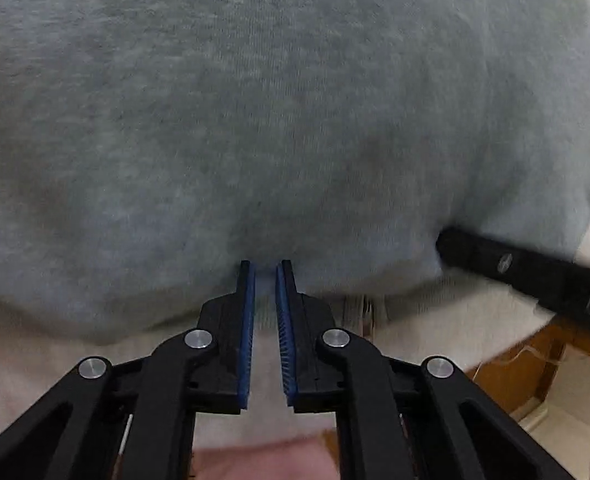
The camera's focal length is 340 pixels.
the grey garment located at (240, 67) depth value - 9.4 cm.
